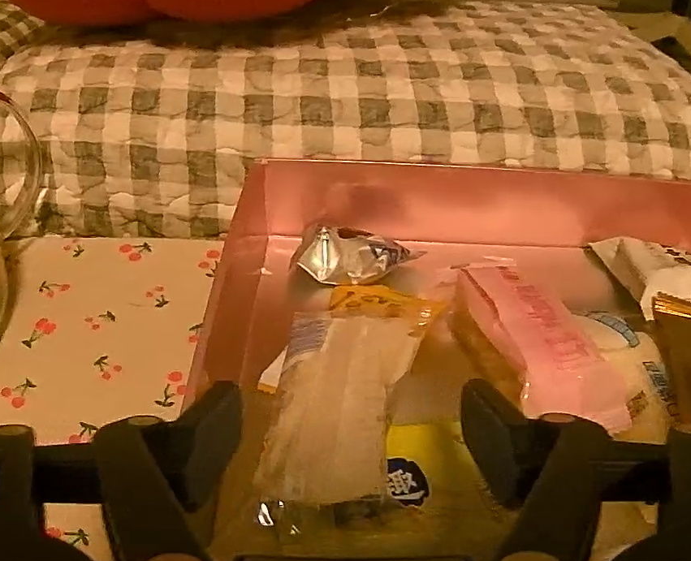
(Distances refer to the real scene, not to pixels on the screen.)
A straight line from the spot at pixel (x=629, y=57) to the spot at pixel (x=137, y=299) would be 0.345 meters long.
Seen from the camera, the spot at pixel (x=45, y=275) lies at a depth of 0.283 meters.
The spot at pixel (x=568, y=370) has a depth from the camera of 0.193 meters.
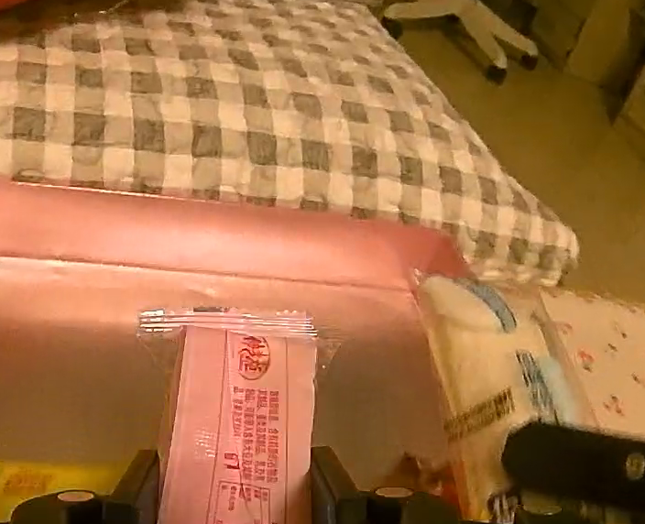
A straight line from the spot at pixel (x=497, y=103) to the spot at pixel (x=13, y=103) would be 1.559 meters long.
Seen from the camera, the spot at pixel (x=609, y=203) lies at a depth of 1.495 meters.
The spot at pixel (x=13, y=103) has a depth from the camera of 0.310 meters.
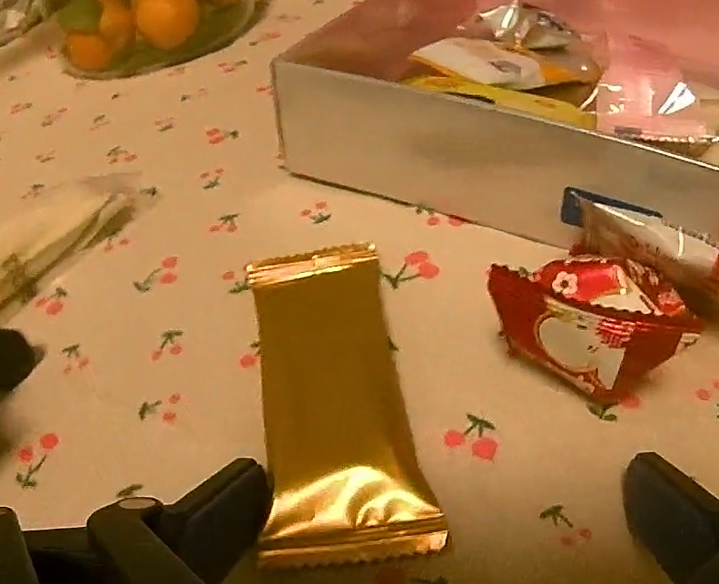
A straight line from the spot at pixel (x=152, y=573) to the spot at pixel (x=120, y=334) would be 0.143 meters long.
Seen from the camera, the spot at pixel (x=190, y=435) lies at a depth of 0.175 meters.
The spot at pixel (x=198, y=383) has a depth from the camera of 0.189 meters.
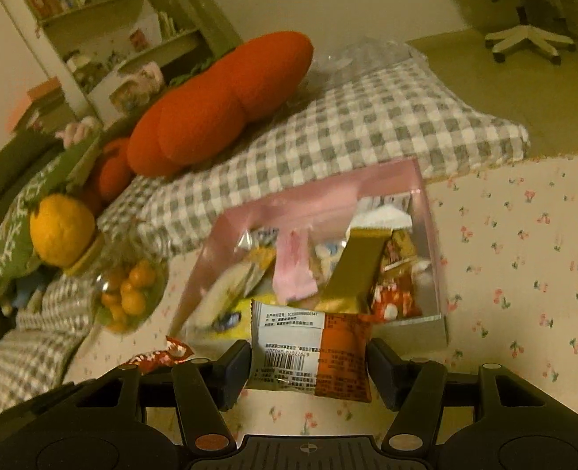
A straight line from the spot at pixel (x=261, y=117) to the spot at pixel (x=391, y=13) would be 1.842 meters long.
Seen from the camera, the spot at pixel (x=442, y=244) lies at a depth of 0.282 meters.
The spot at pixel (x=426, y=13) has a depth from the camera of 1.607 meters.
